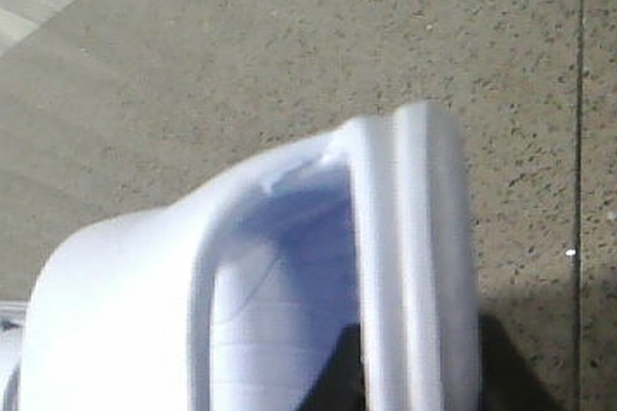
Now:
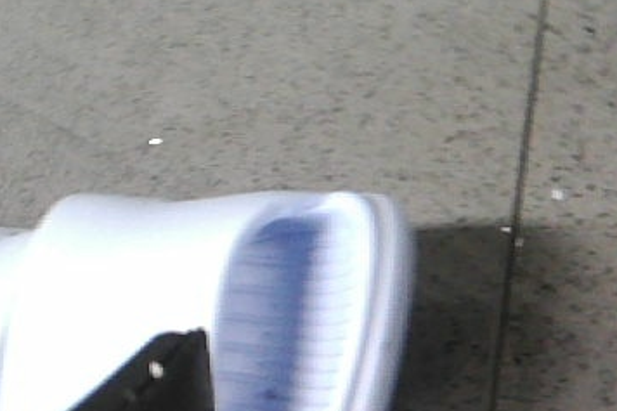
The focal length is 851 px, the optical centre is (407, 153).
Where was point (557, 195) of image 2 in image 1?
[610, 216]
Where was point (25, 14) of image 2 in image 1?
[141, 132]
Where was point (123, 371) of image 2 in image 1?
on the gripper
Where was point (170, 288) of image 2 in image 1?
moved
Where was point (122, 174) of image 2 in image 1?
hidden
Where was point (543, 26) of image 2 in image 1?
[582, 75]
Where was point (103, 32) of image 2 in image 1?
[209, 137]
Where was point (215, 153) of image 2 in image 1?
hidden
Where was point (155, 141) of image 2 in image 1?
hidden
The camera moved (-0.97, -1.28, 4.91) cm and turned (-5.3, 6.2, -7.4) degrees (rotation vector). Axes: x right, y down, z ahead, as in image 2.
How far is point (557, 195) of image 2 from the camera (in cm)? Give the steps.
Match in image 1: (610, 216)
Lens distortion: small
Corrected for the turn = (610, 216) rotated by (5.3, -6.2, 7.4) degrees = (510, 156)
Shift in x = 510 - 557 = -47 px
Pixels from centre = 510 - 407 = 103 px
Depth = (focal length * move right - pixels from centre * move ahead) / shift = (851 * (-0.97) - 103 * 4.91) / (-47) = (-825.47 - 505.73) / (-47) = -1331.2 / (-47) = 28.3 cm
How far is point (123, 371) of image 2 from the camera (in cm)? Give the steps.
Match in image 1: it moves with the camera, so can't triangulate
Depth ≈ 10.0 cm
